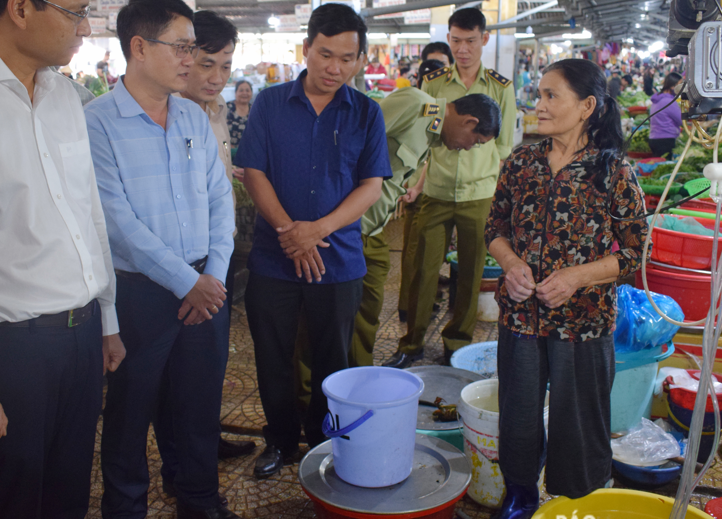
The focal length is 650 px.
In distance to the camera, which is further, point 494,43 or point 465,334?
point 494,43

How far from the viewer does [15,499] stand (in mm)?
1667

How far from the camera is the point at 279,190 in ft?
8.85

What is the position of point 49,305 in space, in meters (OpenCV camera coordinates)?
(-0.80, 0.12, 1.63)

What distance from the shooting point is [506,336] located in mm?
2362

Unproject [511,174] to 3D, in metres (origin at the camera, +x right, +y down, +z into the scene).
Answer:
(0.54, -0.31, 2.37)

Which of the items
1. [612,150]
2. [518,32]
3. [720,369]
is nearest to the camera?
[612,150]

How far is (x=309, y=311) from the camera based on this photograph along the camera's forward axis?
9.07 ft

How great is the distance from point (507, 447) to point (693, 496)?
3.66ft

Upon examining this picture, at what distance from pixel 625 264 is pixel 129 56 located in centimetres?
180

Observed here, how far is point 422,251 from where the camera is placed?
4064 millimetres

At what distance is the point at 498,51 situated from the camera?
58.3 ft

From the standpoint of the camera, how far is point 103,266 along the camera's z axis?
1.85 m

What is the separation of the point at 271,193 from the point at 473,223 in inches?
68.5

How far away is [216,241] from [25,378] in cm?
92

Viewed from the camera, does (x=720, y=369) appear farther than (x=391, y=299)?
No

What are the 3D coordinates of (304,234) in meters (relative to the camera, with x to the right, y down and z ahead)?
(-0.23, -0.10, 2.57)

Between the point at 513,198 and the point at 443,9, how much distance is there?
43.0 ft

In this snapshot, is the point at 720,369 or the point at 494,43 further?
the point at 494,43

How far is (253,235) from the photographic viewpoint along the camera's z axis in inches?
156

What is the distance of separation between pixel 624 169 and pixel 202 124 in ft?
4.86

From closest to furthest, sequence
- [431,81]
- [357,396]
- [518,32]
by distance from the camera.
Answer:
[357,396]
[431,81]
[518,32]

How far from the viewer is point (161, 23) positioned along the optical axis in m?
2.08
